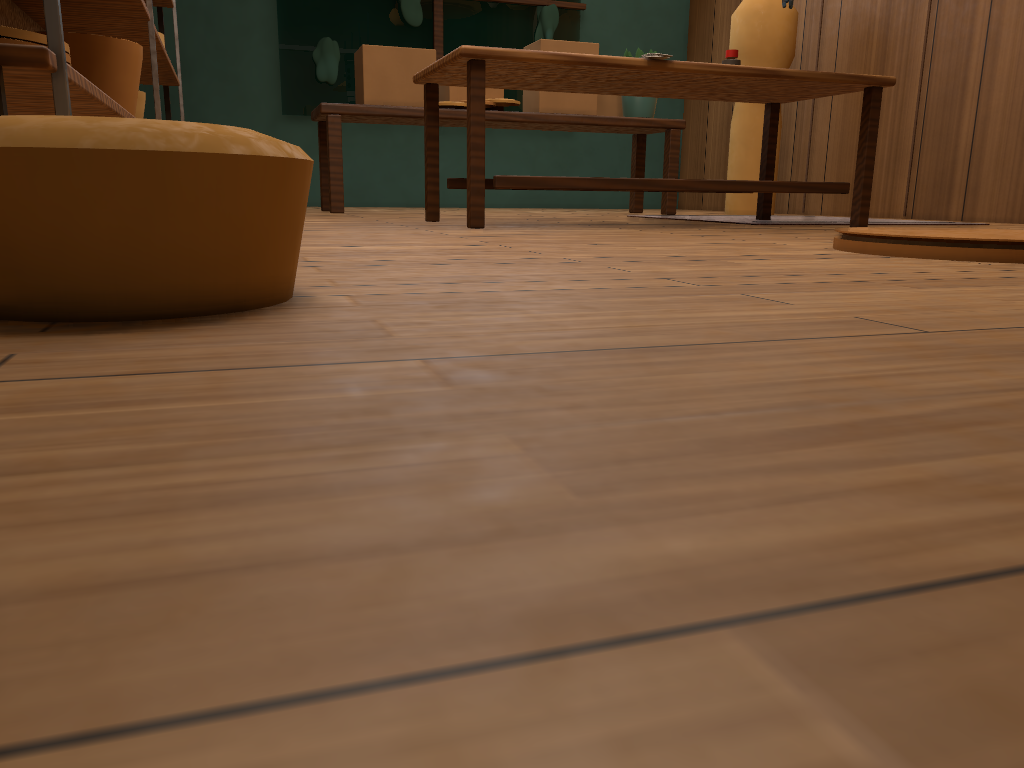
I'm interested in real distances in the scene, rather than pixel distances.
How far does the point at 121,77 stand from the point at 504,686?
3176 millimetres

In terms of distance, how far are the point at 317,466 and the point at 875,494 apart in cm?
31.4

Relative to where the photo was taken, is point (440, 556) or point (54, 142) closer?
point (440, 556)

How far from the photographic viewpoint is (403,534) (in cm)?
38.2

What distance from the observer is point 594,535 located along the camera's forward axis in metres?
0.384

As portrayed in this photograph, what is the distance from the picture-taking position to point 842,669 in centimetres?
27.7

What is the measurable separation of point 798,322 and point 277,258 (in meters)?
0.701

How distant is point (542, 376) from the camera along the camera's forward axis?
71.7 cm

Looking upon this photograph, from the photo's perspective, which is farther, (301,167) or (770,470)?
(301,167)

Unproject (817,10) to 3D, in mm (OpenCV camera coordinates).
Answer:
(2771, -3387, 7362)

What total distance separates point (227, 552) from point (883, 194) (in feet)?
24.107

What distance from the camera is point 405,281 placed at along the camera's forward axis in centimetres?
147.0

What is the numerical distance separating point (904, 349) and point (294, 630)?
30.30 inches

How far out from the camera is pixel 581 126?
6.619 m

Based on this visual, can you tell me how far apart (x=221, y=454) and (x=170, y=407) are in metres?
0.132

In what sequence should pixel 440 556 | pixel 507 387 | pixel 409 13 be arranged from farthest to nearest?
pixel 409 13, pixel 507 387, pixel 440 556

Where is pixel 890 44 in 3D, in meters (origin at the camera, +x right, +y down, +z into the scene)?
(3.071, -2.755, 6.587)

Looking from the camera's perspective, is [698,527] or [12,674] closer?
[12,674]

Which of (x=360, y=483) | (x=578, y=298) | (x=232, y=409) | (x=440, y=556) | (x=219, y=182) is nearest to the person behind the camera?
(x=440, y=556)

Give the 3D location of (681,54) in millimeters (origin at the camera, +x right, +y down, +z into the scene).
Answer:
(1971, -3831, 9439)

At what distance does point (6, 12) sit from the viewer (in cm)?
301.1

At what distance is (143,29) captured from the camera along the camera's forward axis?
361.9 cm

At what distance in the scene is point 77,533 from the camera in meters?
0.378
